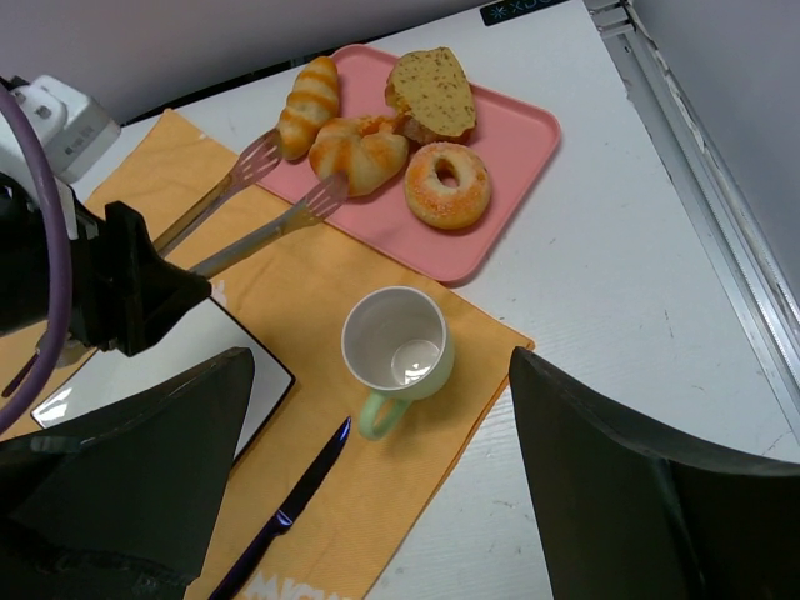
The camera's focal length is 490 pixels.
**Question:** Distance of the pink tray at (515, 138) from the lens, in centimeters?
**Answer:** Approximately 51.8 cm.

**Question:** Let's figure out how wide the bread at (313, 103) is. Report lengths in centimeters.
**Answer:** Approximately 5.3 cm.

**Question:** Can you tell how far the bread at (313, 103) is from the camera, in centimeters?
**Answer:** Approximately 55.2 cm.

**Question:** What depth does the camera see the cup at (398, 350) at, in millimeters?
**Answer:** Approximately 457 mm.

